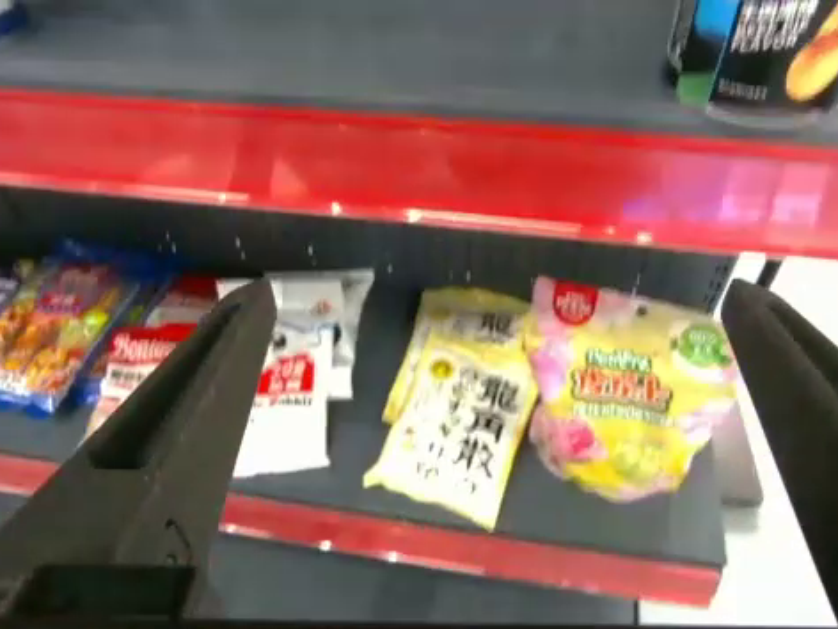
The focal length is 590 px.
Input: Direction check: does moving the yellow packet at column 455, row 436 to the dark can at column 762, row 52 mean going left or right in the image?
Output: Right.
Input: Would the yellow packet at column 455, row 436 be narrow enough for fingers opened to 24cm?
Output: Yes.
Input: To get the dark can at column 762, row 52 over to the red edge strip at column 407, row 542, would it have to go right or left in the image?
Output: Left.
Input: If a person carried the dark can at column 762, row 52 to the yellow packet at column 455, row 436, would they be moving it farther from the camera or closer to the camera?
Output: Farther.
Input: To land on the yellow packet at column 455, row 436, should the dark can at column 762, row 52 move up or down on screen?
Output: Down.
